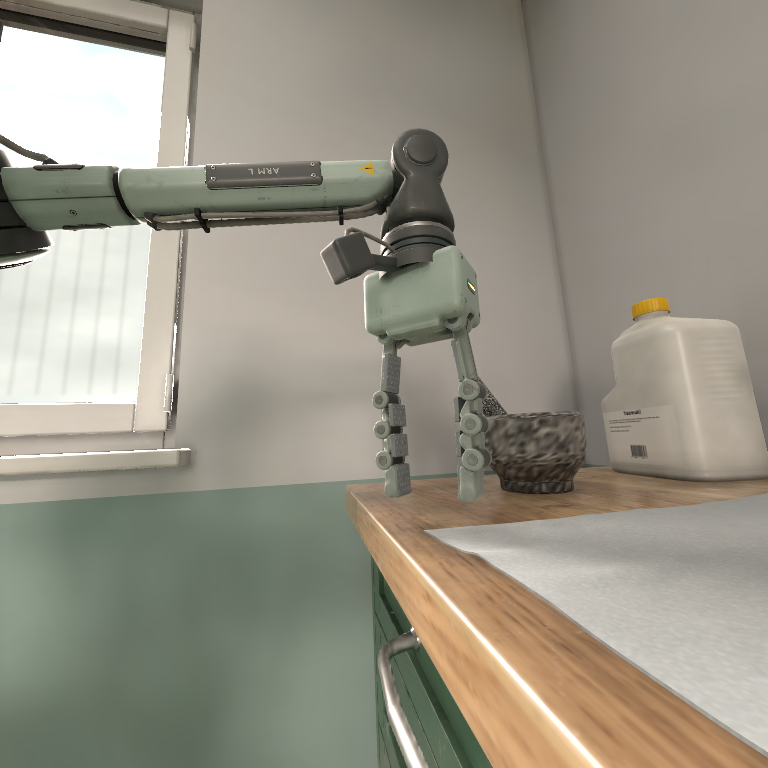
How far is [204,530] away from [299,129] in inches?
36.63

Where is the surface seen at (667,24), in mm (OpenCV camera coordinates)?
(549, -696, 639)

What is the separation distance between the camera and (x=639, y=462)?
1.617 feet

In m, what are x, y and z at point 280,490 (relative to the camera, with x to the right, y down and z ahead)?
(-0.207, 0.213, 0.661)

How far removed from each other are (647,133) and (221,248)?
0.922 meters

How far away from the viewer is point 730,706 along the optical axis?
0.267ft

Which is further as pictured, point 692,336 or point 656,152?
point 656,152

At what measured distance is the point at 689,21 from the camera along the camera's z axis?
0.602 m

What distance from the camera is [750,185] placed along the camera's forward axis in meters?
0.520

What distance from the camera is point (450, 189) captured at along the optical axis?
0.882 metres

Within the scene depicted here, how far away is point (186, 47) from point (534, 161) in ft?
3.220

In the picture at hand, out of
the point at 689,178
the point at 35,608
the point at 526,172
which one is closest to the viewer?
the point at 35,608

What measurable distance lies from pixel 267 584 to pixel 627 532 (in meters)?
0.624

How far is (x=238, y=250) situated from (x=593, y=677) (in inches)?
32.60

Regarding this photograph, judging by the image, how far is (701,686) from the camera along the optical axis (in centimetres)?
8.8

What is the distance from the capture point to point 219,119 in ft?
2.525

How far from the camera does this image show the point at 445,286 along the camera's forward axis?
0.233 metres

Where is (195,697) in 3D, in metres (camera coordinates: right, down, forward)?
(-0.327, 0.544, 0.573)

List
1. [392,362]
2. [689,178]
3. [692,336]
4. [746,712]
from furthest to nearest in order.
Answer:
[689,178] > [692,336] > [392,362] > [746,712]

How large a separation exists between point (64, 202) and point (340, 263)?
0.213 m

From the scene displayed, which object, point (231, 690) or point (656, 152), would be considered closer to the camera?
point (231, 690)

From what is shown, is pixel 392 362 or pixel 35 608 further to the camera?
pixel 35 608

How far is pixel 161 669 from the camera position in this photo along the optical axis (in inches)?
22.41
